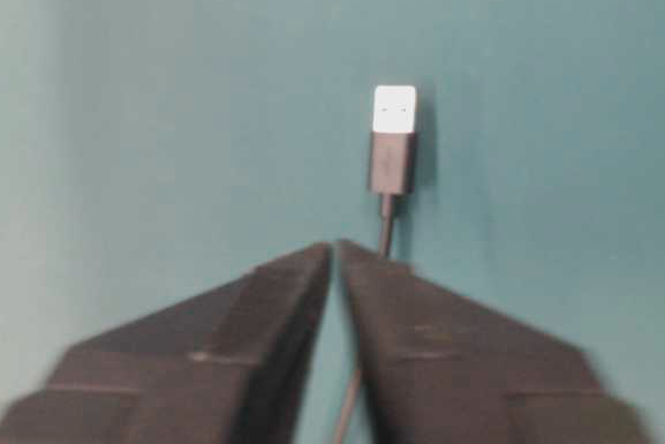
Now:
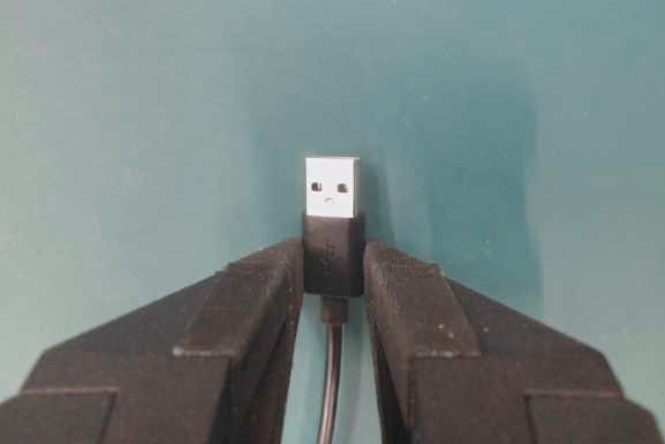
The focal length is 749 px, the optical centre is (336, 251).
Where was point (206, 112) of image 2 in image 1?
[311, 56]
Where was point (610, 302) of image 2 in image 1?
[600, 219]
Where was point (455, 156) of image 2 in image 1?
[492, 100]
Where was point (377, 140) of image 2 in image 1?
[435, 85]
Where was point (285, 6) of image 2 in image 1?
out of view
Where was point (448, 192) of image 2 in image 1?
[485, 127]
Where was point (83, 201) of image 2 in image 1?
[206, 116]
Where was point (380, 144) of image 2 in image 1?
[437, 88]
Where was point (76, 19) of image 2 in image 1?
out of view
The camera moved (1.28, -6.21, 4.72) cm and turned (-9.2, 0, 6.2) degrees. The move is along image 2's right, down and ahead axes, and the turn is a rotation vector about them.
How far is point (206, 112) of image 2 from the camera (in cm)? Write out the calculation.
In image 1: (311, 56)
Lens distortion: small
Without the rotation = (311, 56) rotated by (9.2, 0, -6.2) degrees = (281, -75)
Disparity in y = -75 − 112 = -187 px
Pixels from centre = -75 − 251 = -326 px
Depth = (focal length × move down − pixels from centre × move ahead) ÷ disparity = (749 × (-6.21) − (-326) × 4.72) ÷ (-187) = (-4651.29 − (-1538.72)) ÷ (-187) = -3112.57 ÷ (-187) = 16.6 cm
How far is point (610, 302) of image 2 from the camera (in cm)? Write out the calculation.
In image 1: (600, 219)
Lens distortion: small
Without the rotation = (600, 219) rotated by (9.2, 0, -6.2) degrees = (594, 68)
Disparity in y = 68 − 302 = -234 px
Pixels from centre = 68 − 251 = -183 px
Depth = (focal length × move down − pixels from centre × move ahead) ÷ disparity = (749 × (-6.21) − (-183) × 4.72) ÷ (-234) = (-4651.29 − (-863.76)) ÷ (-234) = -3787.53 ÷ (-234) = 16.2 cm
